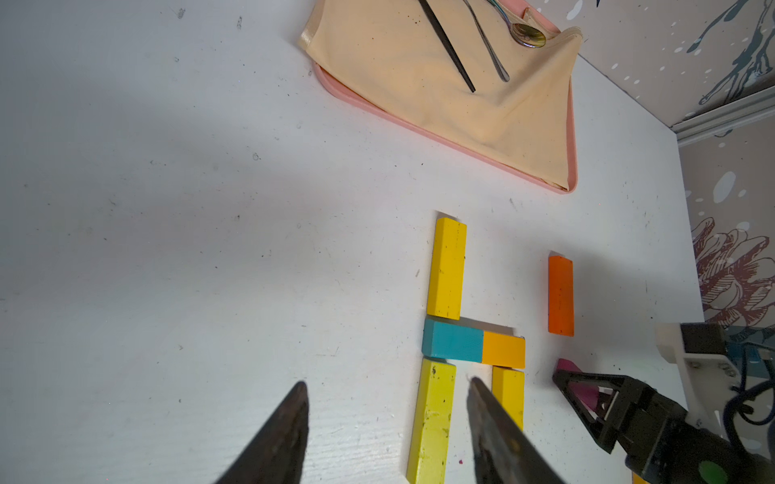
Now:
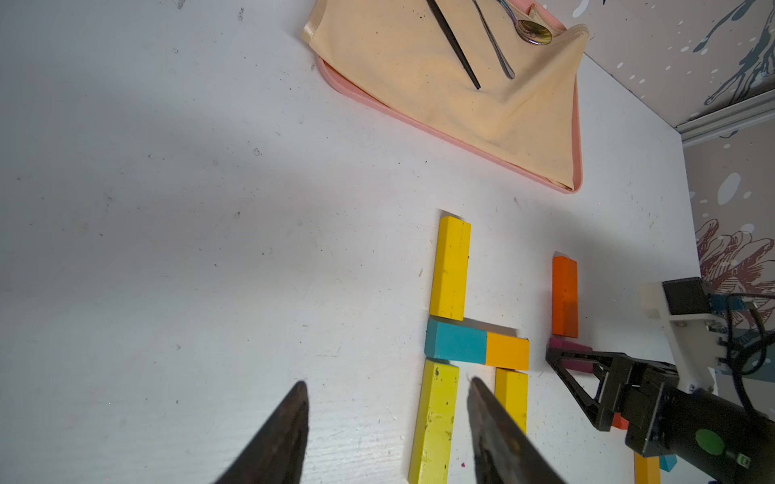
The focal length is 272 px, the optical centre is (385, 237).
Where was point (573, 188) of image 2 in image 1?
[568, 188]
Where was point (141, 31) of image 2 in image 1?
[143, 40]
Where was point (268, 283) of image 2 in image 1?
[268, 285]
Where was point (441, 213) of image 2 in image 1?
[437, 214]
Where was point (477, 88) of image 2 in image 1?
[472, 91]
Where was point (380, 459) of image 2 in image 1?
[379, 456]
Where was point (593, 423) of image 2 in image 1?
moved
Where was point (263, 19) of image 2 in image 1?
[261, 27]
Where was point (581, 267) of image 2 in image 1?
[577, 266]
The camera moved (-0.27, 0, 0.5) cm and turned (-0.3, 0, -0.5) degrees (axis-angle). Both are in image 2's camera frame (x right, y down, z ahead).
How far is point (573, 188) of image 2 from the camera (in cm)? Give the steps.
Same point in image 1: (568, 188)
Lens distortion: small
With the camera's turn undone = (568, 188) rotated by (0.3, 0, 0.5) degrees = (569, 188)
Shift in x = 569 − 573 = -4 px, too small to triangulate
Estimated depth ≈ 36.3 cm
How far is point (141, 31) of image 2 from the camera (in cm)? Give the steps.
Same point in image 1: (143, 40)
Lens distortion: small, but non-square pixels can throw off triangulation
Estimated depth ≈ 18.7 cm
